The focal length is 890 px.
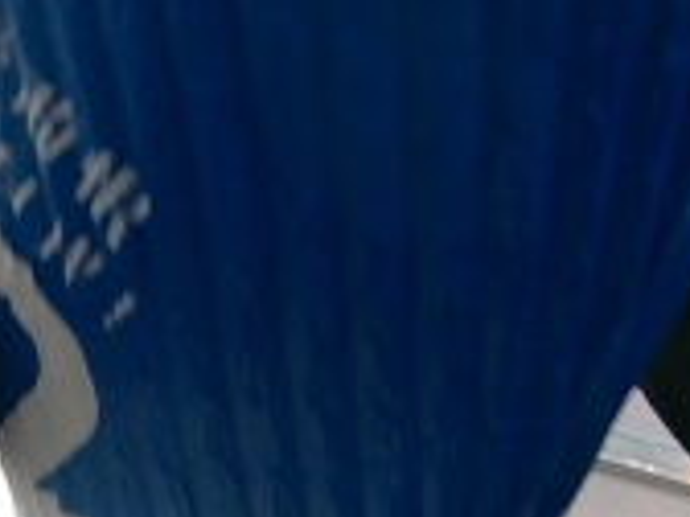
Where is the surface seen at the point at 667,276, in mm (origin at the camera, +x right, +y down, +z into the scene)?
(24, 1, 71)

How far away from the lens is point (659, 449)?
4.822 feet

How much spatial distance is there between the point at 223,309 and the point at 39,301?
0.066 feet

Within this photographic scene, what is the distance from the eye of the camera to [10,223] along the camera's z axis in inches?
2.90

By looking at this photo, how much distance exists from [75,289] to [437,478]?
0.034m

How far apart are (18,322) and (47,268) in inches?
0.44

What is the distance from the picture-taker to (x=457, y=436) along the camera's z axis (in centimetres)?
7.5

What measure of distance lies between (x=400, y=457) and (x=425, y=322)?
14 mm

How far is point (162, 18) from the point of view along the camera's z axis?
5.5cm

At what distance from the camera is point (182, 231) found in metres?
0.063

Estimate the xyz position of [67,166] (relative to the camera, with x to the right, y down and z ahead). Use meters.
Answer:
(-0.021, -0.007, 0.065)

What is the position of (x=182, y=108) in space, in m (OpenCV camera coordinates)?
(-0.011, -0.010, 0.058)

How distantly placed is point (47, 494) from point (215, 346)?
0.034 metres

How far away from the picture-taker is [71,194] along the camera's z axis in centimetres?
6.6

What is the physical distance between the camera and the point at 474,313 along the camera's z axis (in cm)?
6.7

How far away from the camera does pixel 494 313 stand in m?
0.067

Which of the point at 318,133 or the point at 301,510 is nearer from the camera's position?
the point at 318,133

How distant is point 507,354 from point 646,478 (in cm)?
144.5

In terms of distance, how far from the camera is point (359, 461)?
0.243 feet
